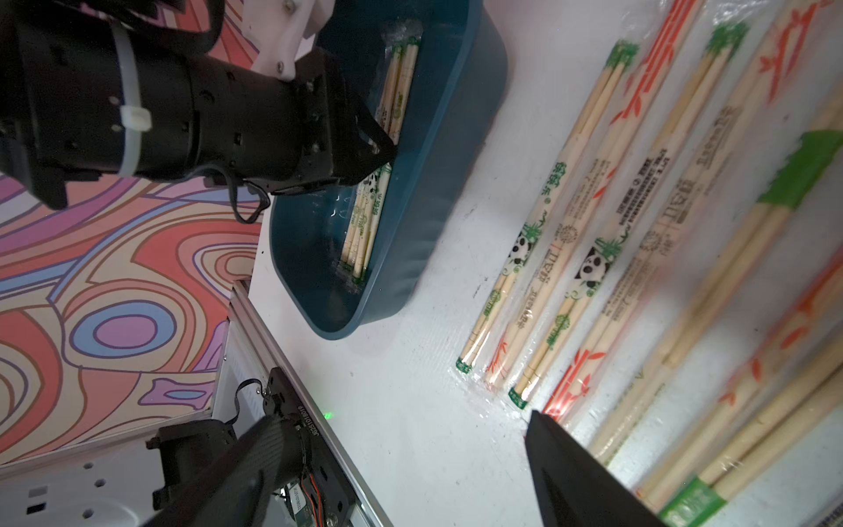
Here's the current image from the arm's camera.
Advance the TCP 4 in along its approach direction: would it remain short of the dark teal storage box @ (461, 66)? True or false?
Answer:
True.
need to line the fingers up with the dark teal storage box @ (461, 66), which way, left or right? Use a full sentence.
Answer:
With respect to the fingers, the dark teal storage box @ (461, 66) is located on the right.
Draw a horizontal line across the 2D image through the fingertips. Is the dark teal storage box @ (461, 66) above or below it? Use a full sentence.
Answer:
The dark teal storage box @ (461, 66) appears above the fingertips in the 2D image.
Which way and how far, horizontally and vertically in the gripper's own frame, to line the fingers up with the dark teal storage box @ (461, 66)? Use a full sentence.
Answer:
Aligning the claw with the dark teal storage box @ (461, 66) in the tool frame takes 1.0 in to the right and 4.1 in up.
